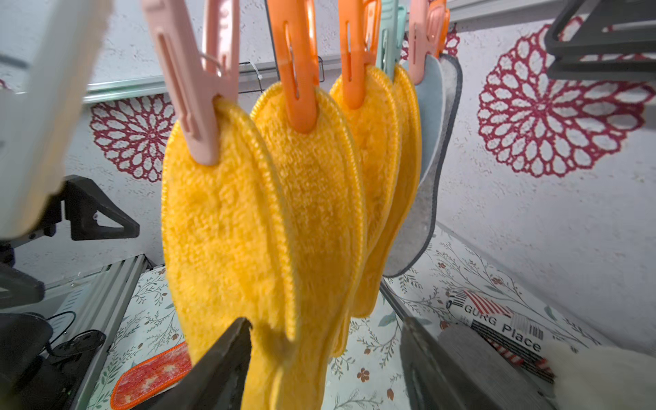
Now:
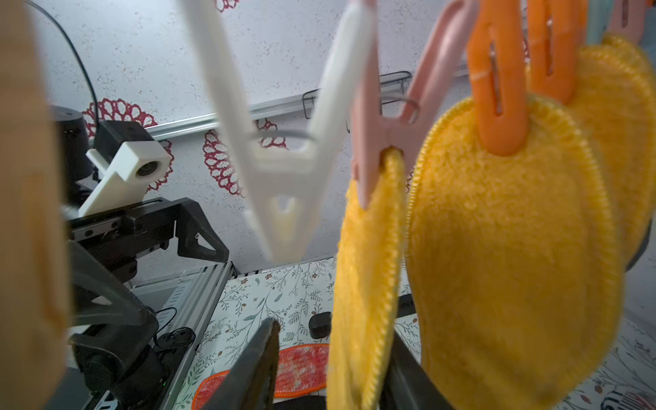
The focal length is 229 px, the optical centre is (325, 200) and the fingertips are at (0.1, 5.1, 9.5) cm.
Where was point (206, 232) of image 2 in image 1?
[108, 208]
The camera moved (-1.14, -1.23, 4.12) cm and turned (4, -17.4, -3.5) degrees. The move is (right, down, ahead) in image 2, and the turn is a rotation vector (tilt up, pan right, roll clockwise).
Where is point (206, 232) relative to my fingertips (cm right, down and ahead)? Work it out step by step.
Match in image 1: (108, 208)
Lens distortion: small, but non-square pixels can throw off triangulation
Depth by eye: about 25.9 cm
Right of the camera: about -13.5 cm
Down from the camera: about 3.3 cm
From the fingertips = (right, down, depth) - fingertips = (-13.5, 3.3, 25.9) - (0.1, 5.1, 9.5) = (-13.6, -1.8, 16.4) cm
Would closing now pinch that exact spot? no
